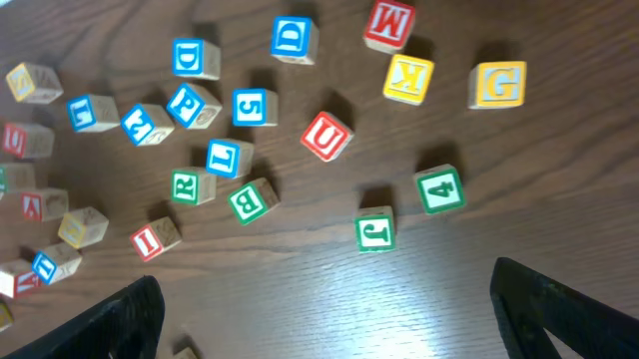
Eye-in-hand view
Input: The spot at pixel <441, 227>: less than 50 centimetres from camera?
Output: Yes.
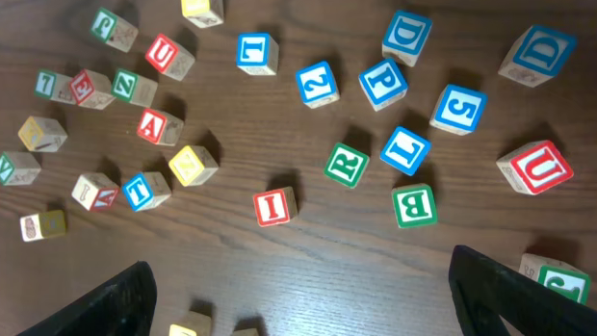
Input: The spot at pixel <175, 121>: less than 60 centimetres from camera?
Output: Yes.
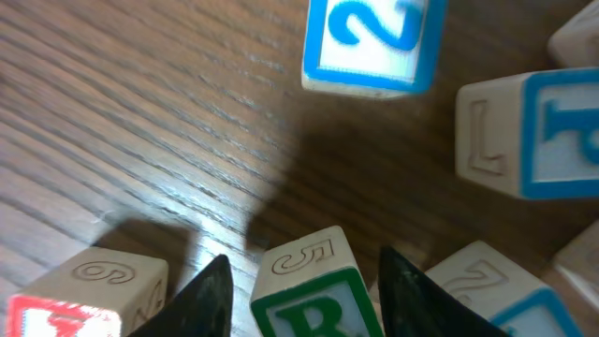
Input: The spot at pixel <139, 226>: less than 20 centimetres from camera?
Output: Yes.
